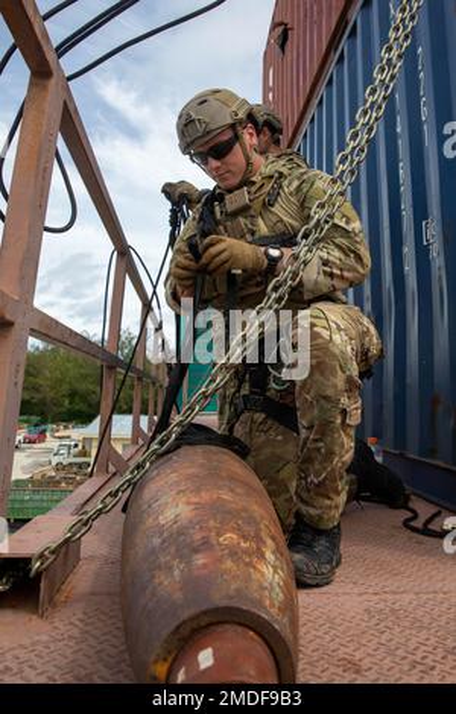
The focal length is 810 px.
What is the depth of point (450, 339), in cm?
280.0
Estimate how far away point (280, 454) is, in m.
2.520
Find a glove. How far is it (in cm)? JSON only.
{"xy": [231, 257], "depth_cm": 214.2}
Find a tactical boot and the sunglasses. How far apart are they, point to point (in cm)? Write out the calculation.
Tactical boot: at (315, 553), depth ≈ 199.0 cm
Sunglasses: at (215, 151), depth ≈ 242.0 cm
Gap across the image ≈ 113.3 cm
Depth gap = 242.0 - 199.0 = 43.0 cm
Distance = sqrt(gap across the image^2 + depth gap^2) = sqrt(113.3^2 + 43.0^2) = 121.2 cm
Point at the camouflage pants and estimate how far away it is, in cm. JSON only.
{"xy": [319, 420], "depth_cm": 206.5}
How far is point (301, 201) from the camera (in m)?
2.459
